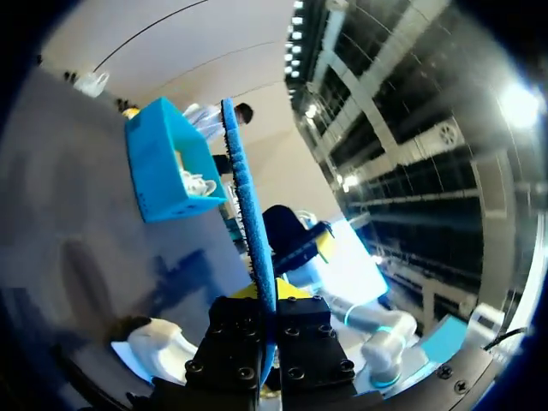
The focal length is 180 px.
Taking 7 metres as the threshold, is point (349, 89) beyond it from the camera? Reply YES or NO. NO
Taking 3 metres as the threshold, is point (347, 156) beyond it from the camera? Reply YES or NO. YES
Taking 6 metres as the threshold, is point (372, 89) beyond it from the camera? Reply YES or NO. NO
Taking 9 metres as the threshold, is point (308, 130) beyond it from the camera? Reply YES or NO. NO
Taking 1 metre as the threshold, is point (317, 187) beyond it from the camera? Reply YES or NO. YES
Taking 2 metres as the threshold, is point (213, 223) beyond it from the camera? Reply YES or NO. NO
